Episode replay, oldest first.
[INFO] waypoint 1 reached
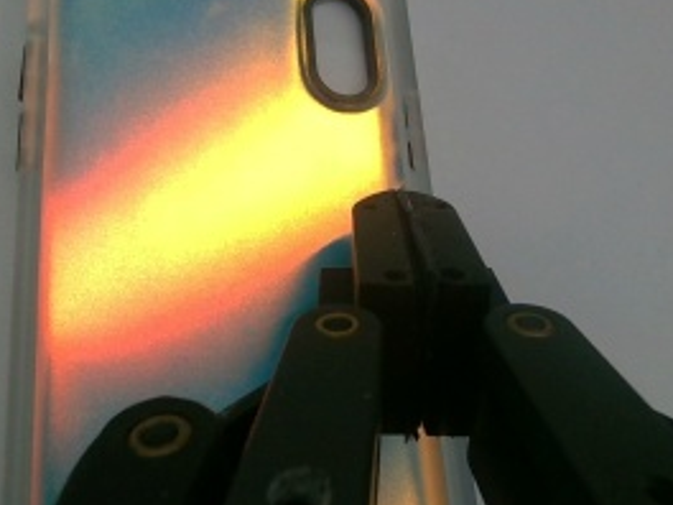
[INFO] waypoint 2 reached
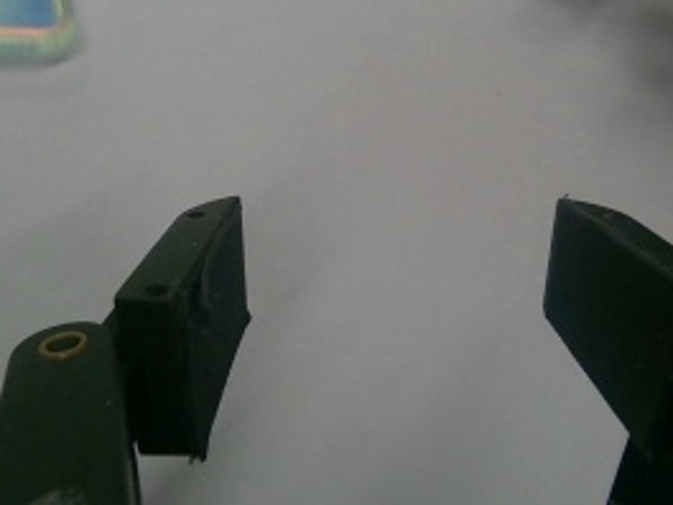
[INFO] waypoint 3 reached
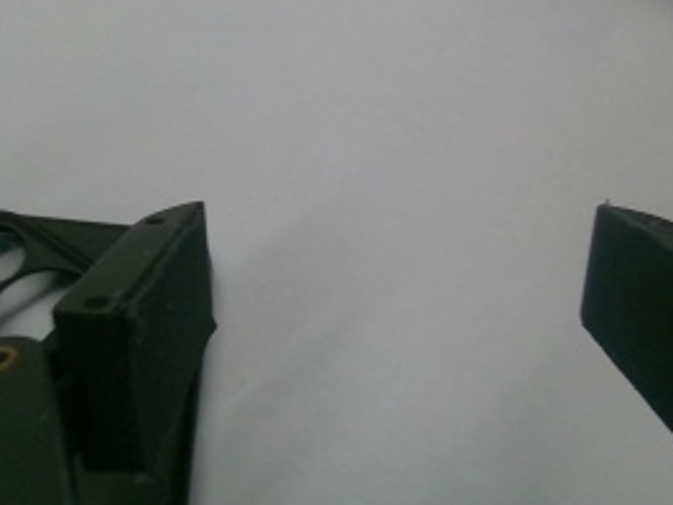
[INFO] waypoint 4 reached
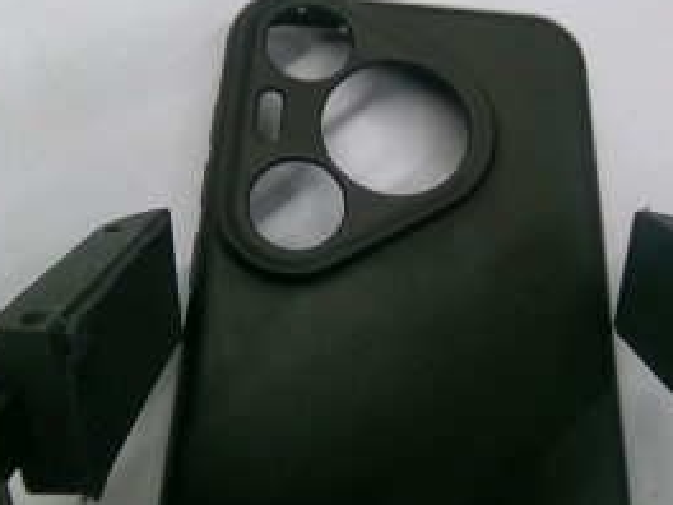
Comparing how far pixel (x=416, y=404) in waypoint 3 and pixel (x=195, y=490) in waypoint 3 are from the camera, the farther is pixel (x=416, y=404) in waypoint 3.
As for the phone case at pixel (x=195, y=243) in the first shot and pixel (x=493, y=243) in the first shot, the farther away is pixel (x=493, y=243) in the first shot.
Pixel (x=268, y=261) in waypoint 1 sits 10.9 cm from the camera.
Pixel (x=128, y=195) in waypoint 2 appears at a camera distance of 15.8 cm.
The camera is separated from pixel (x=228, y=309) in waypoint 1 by 10.4 cm.
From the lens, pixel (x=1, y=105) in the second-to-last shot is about 19.2 cm away.
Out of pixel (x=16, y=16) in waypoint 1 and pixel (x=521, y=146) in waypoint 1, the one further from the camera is pixel (x=521, y=146) in waypoint 1.
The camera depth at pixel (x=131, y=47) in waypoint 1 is 11.0 cm.
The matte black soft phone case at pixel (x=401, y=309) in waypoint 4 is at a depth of 9.0 cm.
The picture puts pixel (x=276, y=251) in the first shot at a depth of 11.0 cm.
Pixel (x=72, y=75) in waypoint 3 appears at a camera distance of 20.4 cm.
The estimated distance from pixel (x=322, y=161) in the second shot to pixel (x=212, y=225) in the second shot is 10.4 cm.
